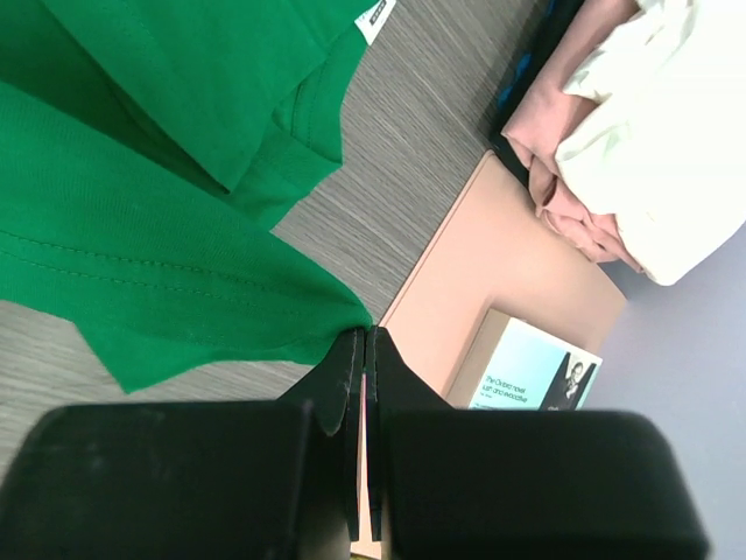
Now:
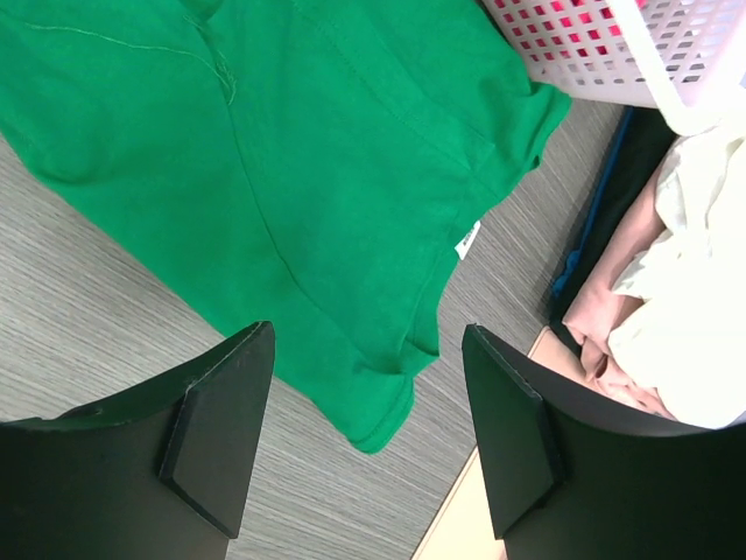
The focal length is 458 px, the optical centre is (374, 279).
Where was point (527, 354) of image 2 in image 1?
[465, 182]
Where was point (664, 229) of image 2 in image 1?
[637, 10]
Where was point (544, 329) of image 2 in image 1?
[487, 154]
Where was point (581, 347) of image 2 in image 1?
[528, 171]
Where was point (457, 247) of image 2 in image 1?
[359, 23]
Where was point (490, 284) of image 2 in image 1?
[414, 86]
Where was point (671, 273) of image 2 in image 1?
[637, 62]
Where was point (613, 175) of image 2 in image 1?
out of view
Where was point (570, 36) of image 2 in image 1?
out of view
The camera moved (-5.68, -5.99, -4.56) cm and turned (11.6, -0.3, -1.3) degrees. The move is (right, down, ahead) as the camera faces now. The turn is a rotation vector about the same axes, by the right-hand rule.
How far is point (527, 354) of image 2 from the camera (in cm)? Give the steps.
Match in image 1: (465, 182)
Lens distortion: small
Corrected for the turn = (465, 182) rotated by (-11.6, 0.3, 1.3) degrees = (467, 278)
Shift in y = 278 - 354 = -76 px
Pixels from centre = 278 - 279 = -1 px
Depth = (focal length * move down - pixels from centre * move ahead) / shift = (458 * (-5.99) - (-1) * (-4.56)) / (-76) = (-2743.42 - 4.56) / (-76) = -2747.98 / (-76) = 36.2 cm
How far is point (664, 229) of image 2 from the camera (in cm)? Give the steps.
Match in image 1: (637, 10)
Lens distortion: small
Corrected for the turn = (637, 10) rotated by (-11.6, 0.3, 1.3) degrees = (621, 128)
Shift in y = 128 - 229 = -101 px
Pixels from centre = 128 - 279 = -151 px
Depth = (focal length * move down - pixels from centre * move ahead) / shift = (458 * (-5.99) - (-151) * (-4.56)) / (-101) = (-2743.42 - 688.56) / (-101) = -3431.98 / (-101) = 34.0 cm
